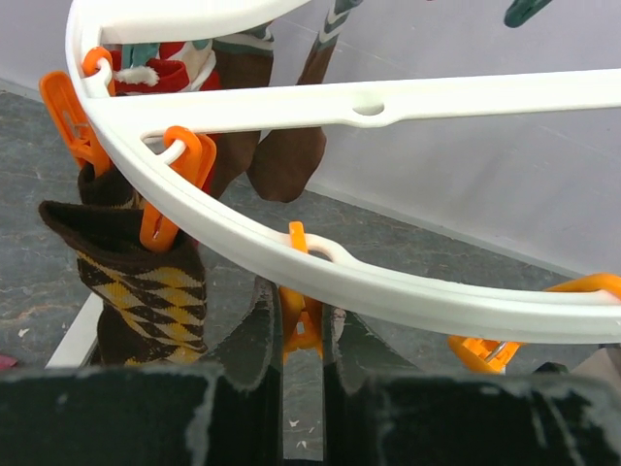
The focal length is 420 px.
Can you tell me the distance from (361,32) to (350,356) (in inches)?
19.56

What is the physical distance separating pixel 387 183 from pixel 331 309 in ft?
1.962

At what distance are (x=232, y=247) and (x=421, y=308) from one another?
50mm

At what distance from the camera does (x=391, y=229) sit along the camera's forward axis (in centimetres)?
70.1

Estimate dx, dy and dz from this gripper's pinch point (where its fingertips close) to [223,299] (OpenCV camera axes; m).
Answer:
(-0.111, 0.067, 0.394)

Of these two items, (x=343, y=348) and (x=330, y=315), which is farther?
(x=330, y=315)

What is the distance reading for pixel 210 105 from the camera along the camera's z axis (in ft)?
0.454

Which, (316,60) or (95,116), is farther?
(316,60)

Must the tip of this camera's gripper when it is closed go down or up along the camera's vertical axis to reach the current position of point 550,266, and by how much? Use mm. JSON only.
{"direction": "down", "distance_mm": 44}

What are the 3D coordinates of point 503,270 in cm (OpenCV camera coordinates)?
(34.0, 6.6, 73.6)

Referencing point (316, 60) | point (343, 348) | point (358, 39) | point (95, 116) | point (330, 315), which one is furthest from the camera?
point (358, 39)

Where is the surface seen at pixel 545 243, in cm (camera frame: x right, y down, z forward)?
(42.7, 1.9, 75.4)

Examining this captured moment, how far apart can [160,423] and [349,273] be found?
7.3cm

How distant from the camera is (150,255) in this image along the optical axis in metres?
0.156

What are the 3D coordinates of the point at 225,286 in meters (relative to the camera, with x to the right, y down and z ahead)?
(-0.112, 0.071, 0.554)

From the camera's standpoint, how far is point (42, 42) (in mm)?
565

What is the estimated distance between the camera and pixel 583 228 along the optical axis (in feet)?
2.346

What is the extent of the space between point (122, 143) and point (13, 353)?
43.3cm

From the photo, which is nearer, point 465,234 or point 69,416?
point 69,416

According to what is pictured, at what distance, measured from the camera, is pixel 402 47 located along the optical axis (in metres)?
0.506

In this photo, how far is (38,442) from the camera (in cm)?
3.0

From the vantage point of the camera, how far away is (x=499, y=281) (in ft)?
2.361

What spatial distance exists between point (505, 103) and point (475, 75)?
427 mm

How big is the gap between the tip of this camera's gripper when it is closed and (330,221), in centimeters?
52.0

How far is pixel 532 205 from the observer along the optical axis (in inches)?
27.01

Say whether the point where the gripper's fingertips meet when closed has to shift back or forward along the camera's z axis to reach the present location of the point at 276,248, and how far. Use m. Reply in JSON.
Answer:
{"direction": "back", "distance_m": 0.043}

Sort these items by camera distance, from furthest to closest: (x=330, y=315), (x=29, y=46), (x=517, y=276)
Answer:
(x=517, y=276) → (x=29, y=46) → (x=330, y=315)
